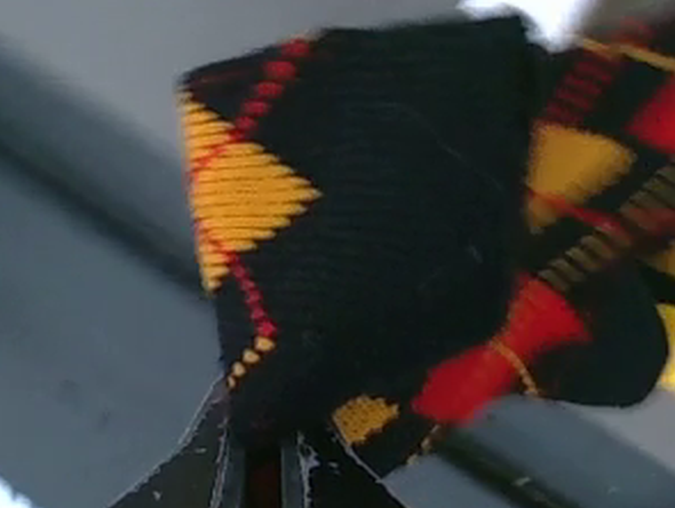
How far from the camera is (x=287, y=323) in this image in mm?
100

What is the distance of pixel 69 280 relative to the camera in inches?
12.96

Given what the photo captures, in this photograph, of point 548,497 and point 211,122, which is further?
point 548,497

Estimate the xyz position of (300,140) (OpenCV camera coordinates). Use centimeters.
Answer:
(-0.4, -1.2, 9.8)

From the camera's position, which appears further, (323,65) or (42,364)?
(42,364)

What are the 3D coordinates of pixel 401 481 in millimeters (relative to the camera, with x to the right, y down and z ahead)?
(22, 79, 313)

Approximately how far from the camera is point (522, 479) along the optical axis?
30.6 centimetres

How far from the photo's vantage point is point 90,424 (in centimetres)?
33.6

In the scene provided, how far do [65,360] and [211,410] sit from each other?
9.05 inches

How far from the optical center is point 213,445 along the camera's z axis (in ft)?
0.353

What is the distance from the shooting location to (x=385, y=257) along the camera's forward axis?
0.317 feet

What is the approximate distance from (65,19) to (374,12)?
0.112 metres

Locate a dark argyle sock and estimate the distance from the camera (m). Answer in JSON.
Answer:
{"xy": [403, 216], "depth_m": 0.096}

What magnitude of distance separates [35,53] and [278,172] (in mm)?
253

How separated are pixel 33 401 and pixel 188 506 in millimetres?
274

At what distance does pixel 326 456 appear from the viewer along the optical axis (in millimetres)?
104

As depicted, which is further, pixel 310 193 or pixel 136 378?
pixel 136 378

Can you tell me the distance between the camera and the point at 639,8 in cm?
26.6
